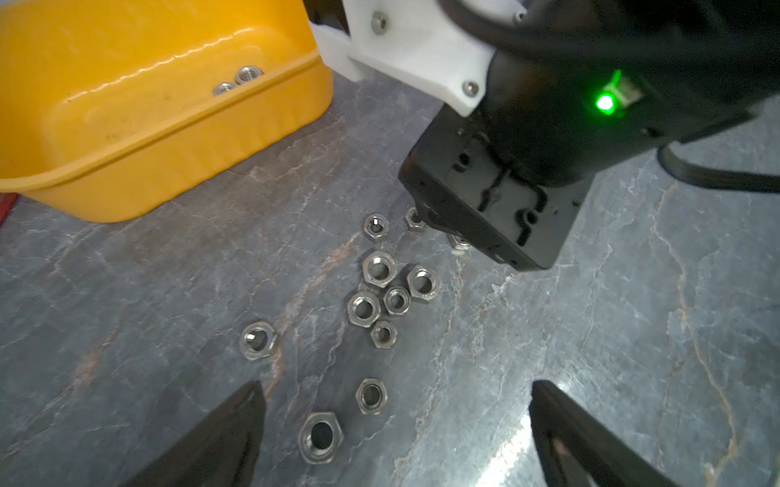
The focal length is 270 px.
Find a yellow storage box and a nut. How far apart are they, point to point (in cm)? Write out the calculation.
Yellow storage box: pixel (118, 129), depth ≈ 23.3 cm
Nut: pixel (321, 437), depth ≈ 16.6 cm
Difference across the image ≈ 27.7 cm
Depth difference = 23.3 − 16.6 = 6.7 cm
Distance = √(difference across the image² + depth difference²) = √(27.7² + 6.7²) = 28.5 cm
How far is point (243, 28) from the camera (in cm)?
28.3
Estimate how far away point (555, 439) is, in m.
0.080
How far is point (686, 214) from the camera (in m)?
0.252
